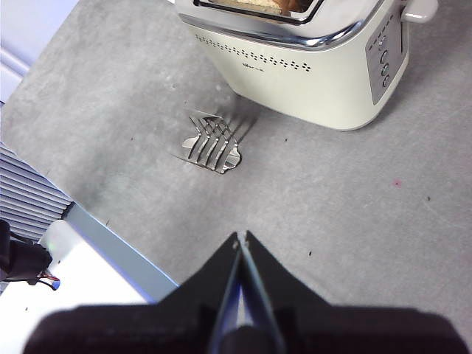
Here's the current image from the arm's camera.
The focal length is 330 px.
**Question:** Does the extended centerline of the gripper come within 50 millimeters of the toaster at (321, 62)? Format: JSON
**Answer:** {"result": false}

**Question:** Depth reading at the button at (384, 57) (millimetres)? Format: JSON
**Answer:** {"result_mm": 349}

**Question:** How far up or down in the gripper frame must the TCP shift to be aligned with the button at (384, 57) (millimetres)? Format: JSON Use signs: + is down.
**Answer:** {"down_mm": -61}

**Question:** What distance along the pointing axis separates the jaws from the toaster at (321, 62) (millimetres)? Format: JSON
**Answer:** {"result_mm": 231}

